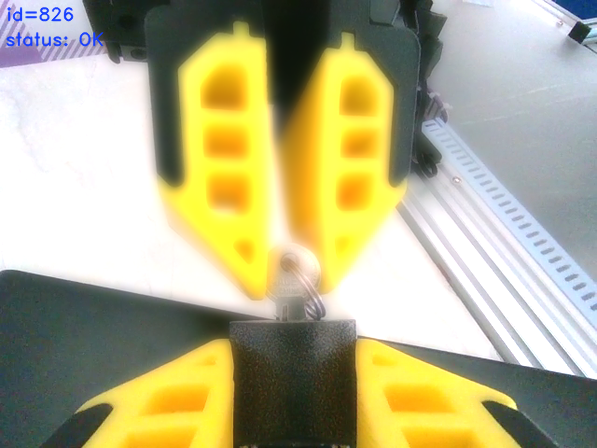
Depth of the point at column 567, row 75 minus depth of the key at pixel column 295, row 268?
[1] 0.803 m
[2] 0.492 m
2
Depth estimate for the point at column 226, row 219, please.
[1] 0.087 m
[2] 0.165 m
1
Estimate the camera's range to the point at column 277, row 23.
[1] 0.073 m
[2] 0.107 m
2
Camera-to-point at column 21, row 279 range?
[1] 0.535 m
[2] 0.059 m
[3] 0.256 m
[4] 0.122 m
4
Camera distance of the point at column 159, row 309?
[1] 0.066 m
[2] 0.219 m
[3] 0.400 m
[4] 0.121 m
4
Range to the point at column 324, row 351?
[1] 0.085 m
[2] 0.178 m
1
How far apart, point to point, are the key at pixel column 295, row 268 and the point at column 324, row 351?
0.022 m
